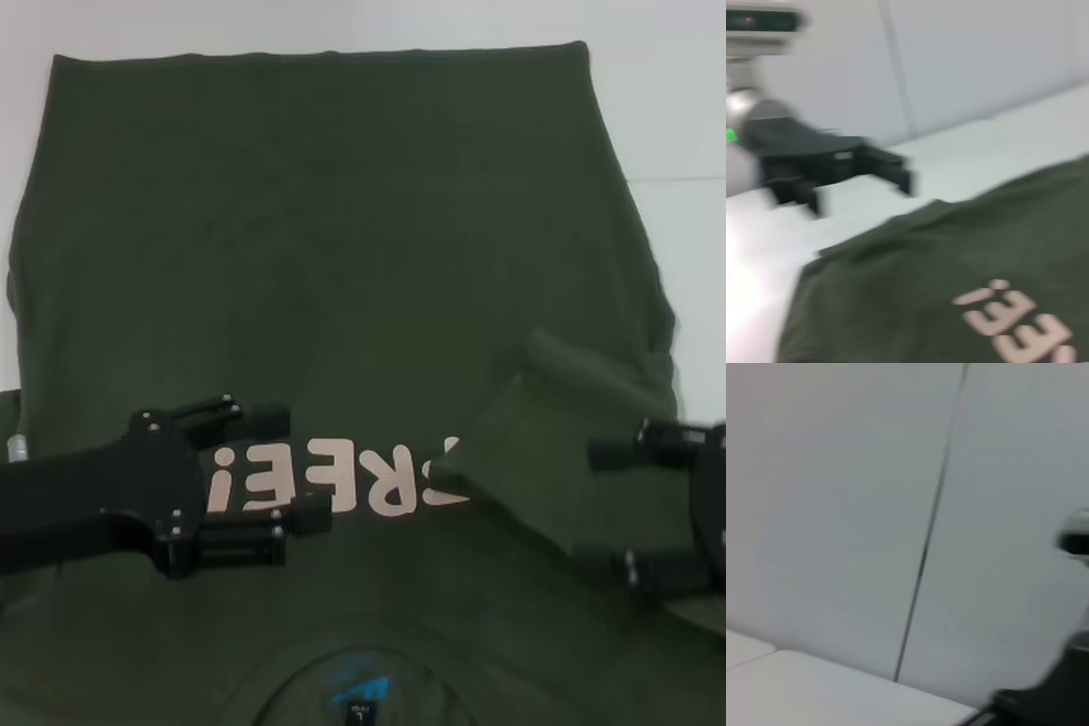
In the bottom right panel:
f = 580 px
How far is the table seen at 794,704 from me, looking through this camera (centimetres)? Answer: 67.8 cm
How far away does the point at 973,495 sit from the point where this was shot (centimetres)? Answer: 81.7 cm
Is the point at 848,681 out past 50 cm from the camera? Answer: yes
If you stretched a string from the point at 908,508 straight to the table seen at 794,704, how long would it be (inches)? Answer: 12.7 in
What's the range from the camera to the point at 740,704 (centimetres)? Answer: 64.3 cm
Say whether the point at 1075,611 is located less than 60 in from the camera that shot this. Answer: yes
